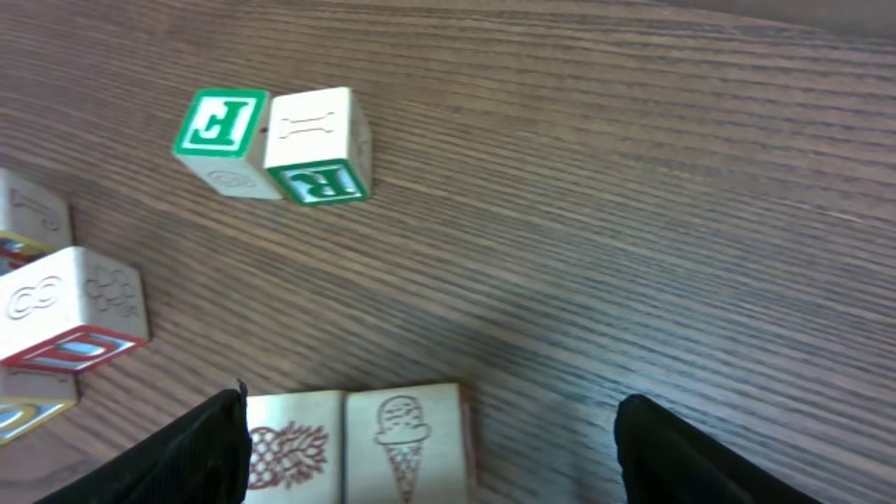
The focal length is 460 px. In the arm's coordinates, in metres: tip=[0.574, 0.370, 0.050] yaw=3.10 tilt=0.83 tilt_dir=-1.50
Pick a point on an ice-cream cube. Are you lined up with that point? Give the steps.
Ice-cream cube: pixel (408, 436)
Where the gripper would land, going straight down: (453, 420)
Gap right in the image ≈ -0.012 m
Gap up in the image ≈ -0.004 m
Image right, in the arm's axes = (cos(yaw), sin(yaw)) = (cos(3.10), sin(3.10)) = (-0.999, 0.042)
Image up, in the arm's axes = (-sin(yaw), cos(yaw)) = (-0.042, -0.999)
Move = gap right * image right + gap up * image up = -0.012 * (-0.999, 0.042) + (-0.004) * (-0.042, -0.999) = (0.012, 0.003) m
New position = tip + move = (0.574, 0.370) + (0.012, 0.003) = (0.586, 0.373) m
Length of the move = sqrt(0.012^2 + 0.003^2) = 0.012 m
Lined up (within 0.02 m)? 0.012 < 0.02, so yes
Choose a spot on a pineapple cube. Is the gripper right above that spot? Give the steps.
Pineapple cube: pixel (293, 451)
Where the gripper would land, going straight down: (453, 420)
Gap right in the image ≈ -0.042 m
Gap up in the image ≈ -0.008 m
Image right, in the arm's axes = (cos(yaw), sin(yaw)) = (cos(3.10), sin(3.10)) = (-0.999, 0.042)
Image up, in the arm's axes = (-sin(yaw), cos(yaw)) = (-0.042, -0.999)
Move = gap right * image right + gap up * image up = -0.042 * (-0.999, 0.042) + (-0.008) * (-0.042, -0.999) = (0.042, 0.006) m
New position = tip + move = (0.574, 0.370) + (0.042, 0.006) = (0.616, 0.376) m
Length of the move = sqrt(0.042^2 + 0.006^2) = 0.042 m
Lined up (within 0.02 m)? 0.042 >= 0.02, so no
